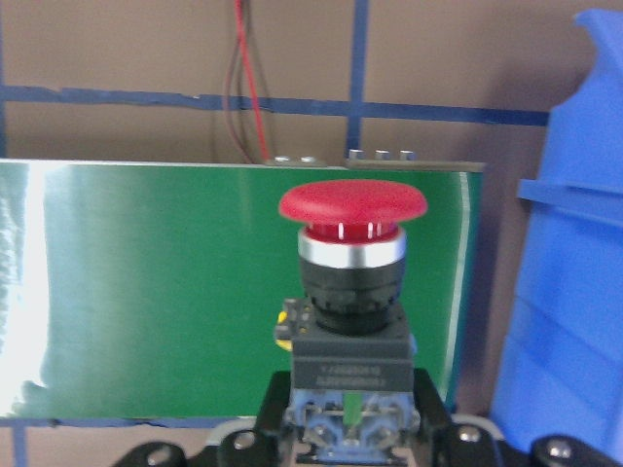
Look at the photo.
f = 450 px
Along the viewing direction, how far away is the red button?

11.8 cm

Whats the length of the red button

4.1 cm

